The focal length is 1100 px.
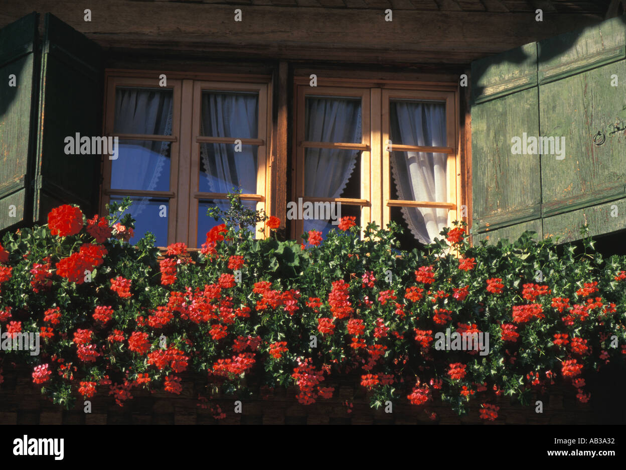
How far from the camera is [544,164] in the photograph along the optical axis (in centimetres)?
723

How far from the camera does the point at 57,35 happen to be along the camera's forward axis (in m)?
7.28

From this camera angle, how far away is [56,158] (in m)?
7.12

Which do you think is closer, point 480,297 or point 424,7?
point 480,297

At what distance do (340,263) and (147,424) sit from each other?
56.0 inches

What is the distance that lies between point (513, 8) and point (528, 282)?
2.48 meters

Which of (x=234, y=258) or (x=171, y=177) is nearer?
(x=234, y=258)

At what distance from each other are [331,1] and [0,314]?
3.42m

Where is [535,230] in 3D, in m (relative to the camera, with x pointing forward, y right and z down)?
(7.15, 1.44, -0.03)

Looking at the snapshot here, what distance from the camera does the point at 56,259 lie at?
6.35 metres

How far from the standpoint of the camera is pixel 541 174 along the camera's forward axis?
723 cm

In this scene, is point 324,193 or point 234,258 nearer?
point 234,258

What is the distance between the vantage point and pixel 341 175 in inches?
308

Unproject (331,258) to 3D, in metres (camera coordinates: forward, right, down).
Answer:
(6.43, 0.11, 0.14)

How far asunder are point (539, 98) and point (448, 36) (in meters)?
0.94

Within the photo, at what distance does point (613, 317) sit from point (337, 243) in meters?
1.62

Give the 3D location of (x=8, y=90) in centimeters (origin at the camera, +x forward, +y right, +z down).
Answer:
(729, -201, -96)

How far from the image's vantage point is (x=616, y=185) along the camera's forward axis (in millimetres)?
6865

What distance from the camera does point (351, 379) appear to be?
619 cm

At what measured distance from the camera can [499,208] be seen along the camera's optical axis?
7.34m

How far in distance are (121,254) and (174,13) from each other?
222 cm
